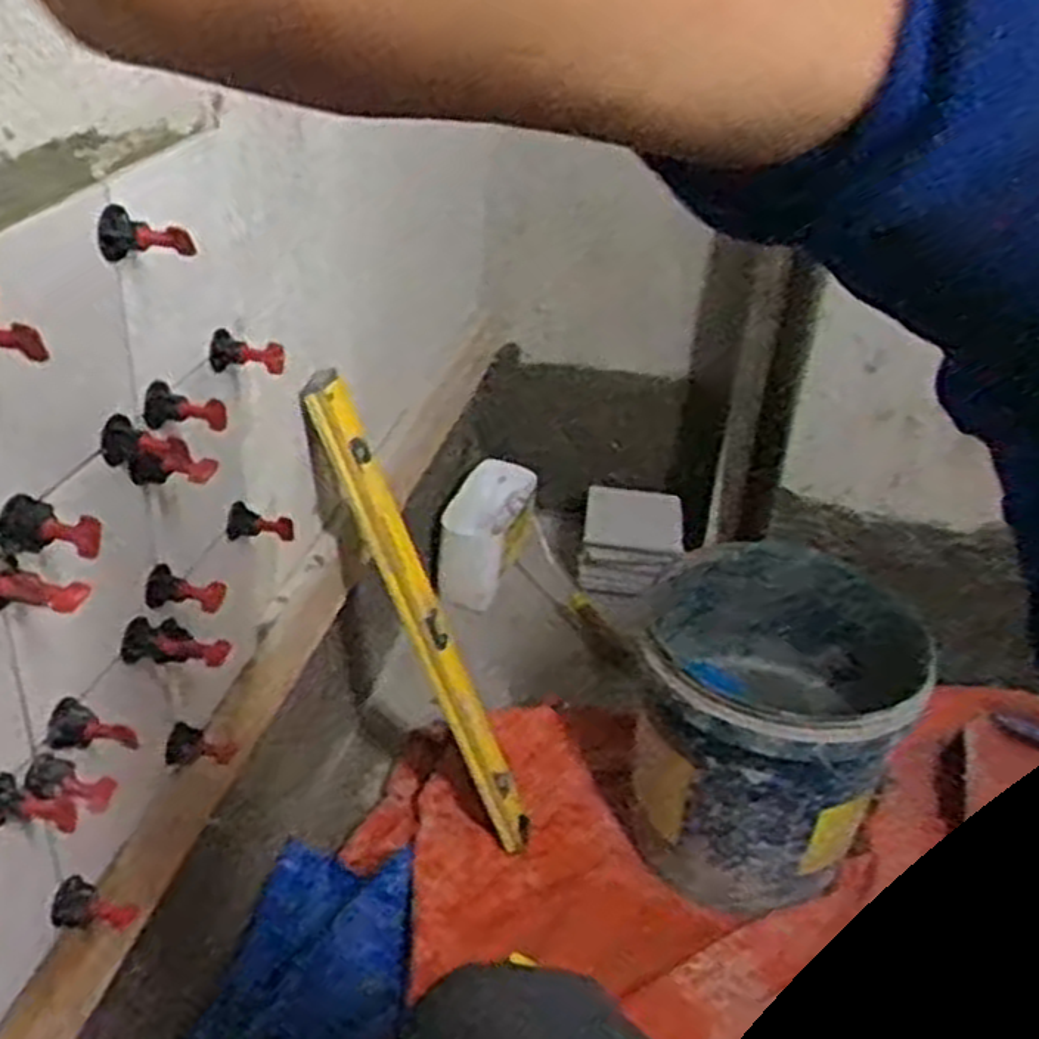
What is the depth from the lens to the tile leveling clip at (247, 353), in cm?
80.0
